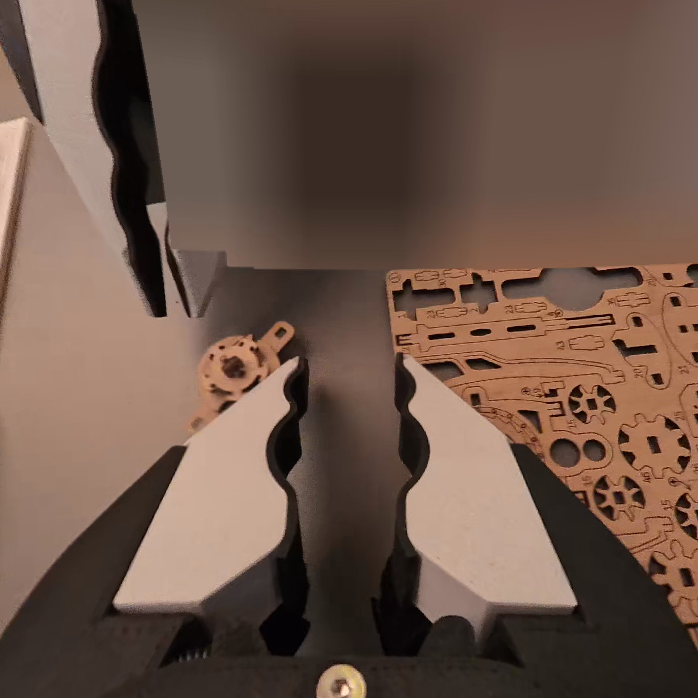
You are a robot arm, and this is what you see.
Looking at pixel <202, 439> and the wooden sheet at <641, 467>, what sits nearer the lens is pixel <202, 439>.
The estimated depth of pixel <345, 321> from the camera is 6.9 inches.
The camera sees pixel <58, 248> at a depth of 8.0 inches.
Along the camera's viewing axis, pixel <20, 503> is 6.0 inches out.
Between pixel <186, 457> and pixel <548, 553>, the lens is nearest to pixel <548, 553>.
